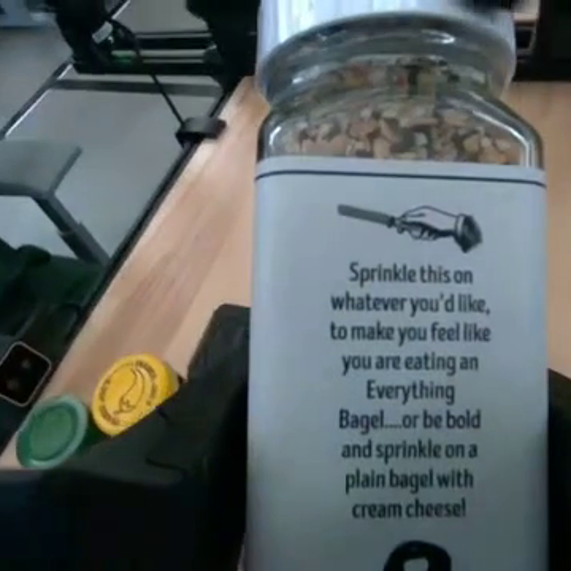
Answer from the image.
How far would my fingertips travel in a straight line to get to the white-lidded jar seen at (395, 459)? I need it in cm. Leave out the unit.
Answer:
3.9
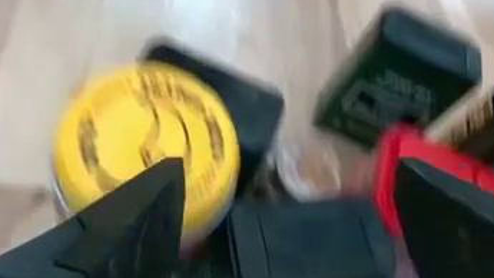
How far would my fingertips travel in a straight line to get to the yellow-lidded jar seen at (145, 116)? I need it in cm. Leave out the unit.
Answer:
4.4
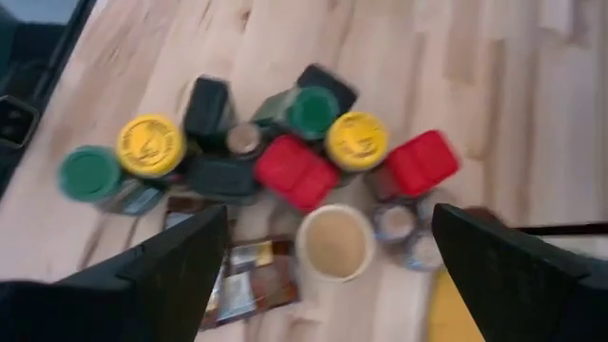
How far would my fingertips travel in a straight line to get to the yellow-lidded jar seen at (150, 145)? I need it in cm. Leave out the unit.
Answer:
18.8
